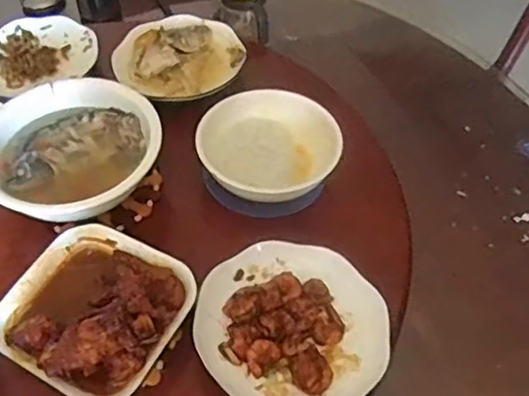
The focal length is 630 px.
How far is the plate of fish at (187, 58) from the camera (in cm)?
91.4
